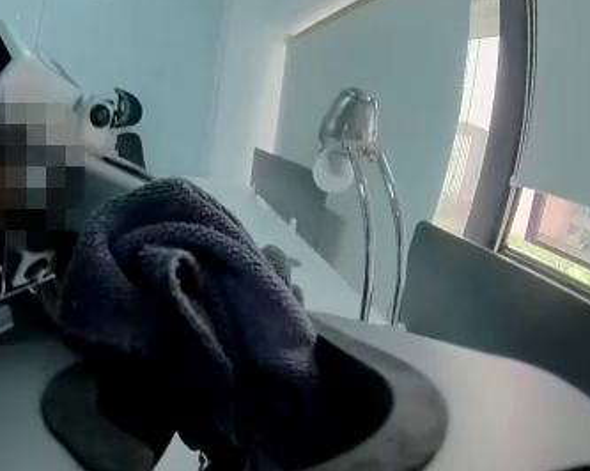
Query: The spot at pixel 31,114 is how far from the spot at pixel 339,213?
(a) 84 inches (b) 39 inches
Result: (b)
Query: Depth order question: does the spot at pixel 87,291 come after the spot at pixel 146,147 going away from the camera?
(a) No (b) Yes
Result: (a)
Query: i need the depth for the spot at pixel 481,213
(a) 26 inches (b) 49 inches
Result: (a)
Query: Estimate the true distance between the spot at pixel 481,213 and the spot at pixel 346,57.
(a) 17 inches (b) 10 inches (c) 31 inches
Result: (c)
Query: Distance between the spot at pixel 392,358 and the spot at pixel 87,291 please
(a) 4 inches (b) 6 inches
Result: (a)
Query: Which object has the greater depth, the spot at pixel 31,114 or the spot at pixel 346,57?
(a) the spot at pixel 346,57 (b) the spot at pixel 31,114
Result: (a)
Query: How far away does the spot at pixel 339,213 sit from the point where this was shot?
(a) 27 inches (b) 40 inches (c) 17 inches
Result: (b)
